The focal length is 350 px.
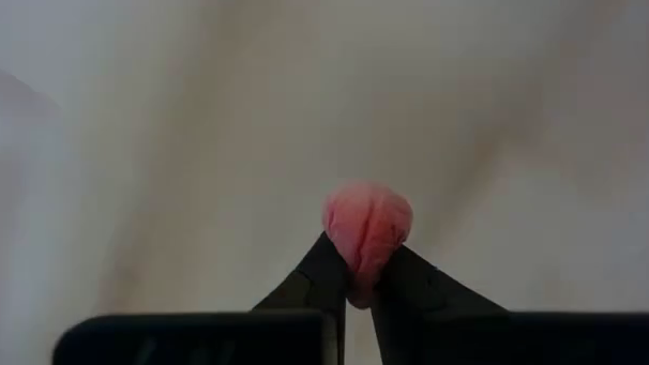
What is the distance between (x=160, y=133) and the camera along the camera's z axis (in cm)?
15.7

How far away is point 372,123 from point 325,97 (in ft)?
0.072

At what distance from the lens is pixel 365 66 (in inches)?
5.37

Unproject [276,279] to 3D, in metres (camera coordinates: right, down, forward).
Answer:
(-0.024, 0.048, 0.170)

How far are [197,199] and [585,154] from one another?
16.5 cm

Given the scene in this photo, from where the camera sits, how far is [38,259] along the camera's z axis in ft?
0.620

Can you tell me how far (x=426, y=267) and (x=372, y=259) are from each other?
14 millimetres

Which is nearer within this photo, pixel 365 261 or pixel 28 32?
pixel 365 261

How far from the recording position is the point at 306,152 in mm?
150

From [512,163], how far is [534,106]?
23 mm

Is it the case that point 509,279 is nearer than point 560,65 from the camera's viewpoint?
No

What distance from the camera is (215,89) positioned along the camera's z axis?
14.7 cm

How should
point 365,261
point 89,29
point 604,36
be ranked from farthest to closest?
point 89,29 > point 604,36 > point 365,261

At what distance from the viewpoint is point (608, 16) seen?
0.395ft

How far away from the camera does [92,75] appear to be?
6.05 inches

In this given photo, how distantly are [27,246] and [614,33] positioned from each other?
286mm

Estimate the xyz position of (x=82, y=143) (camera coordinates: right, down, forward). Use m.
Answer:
(-0.116, -0.018, 0.164)

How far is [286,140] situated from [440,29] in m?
0.074

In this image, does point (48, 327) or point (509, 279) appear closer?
point (509, 279)

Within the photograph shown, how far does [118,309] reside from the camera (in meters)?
0.191

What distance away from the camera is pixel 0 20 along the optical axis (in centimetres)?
15.2

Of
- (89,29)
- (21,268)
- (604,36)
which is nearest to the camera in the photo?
(604,36)

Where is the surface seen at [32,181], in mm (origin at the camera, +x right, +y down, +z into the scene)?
(-149, -1, 174)
